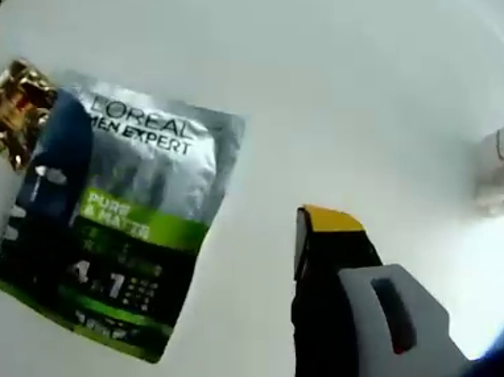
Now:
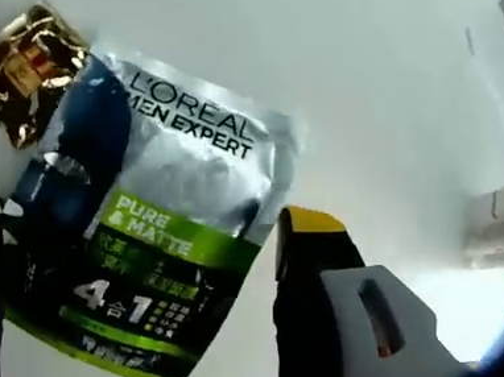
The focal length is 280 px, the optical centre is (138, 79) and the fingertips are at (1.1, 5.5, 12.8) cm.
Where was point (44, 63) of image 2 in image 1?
[25, 105]
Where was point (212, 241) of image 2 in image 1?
[167, 224]
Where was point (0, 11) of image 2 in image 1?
out of view
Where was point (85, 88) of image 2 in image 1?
[57, 116]
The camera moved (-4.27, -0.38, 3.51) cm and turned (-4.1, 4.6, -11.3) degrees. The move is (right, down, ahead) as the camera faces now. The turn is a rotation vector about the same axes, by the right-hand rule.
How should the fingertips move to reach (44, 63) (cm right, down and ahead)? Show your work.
Match in image 1: (25, 105)
Lens distortion: too large to triangulate
Estimated depth ≈ 13.9 cm
Right of the camera ≈ -4.9 cm
Down from the camera ≈ -0.8 cm
Offset = (right, down, depth) - fingertips = (-4.9, -0.8, 13.9) - (1.1, 5.5, 12.8) = (-6.0, -6.3, 1.1) cm
If I closed now, would that point be between the fingertips? no
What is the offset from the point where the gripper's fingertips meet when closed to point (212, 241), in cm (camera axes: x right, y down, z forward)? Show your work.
Match in image 1: (167, 224)
Lens distortion: too large to triangulate
Estimated depth ≈ 10.5 cm
Right of the camera ≈ 3.2 cm
Down from the camera ≈ 7.1 cm
Offset = (right, down, depth) - fingertips = (3.2, 7.1, 10.5) - (1.1, 5.5, 12.8) = (2.1, 1.6, -2.3) cm
If I closed now, would that point be between the fingertips? maybe
